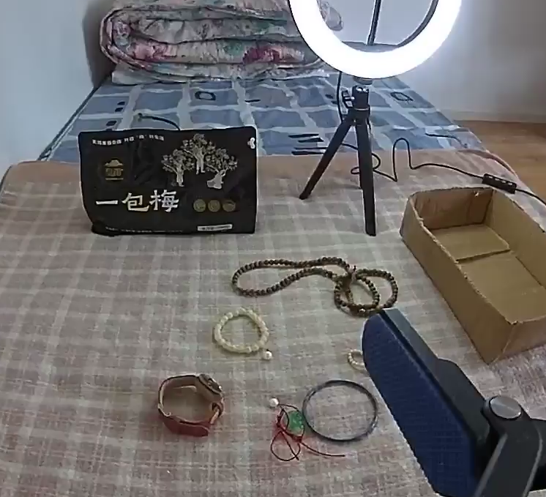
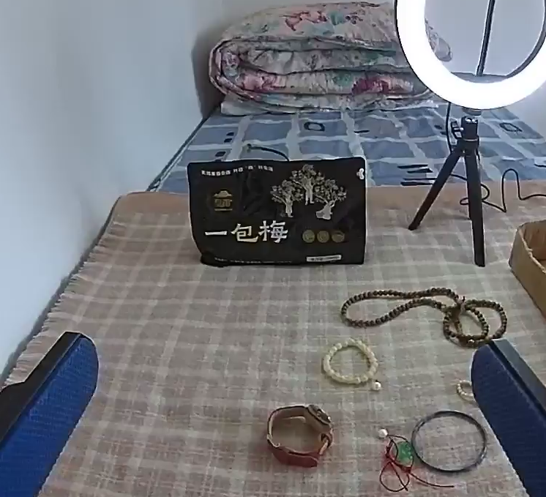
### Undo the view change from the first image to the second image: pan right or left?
right

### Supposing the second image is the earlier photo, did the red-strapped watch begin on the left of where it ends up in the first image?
no

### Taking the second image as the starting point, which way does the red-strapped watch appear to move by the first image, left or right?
left

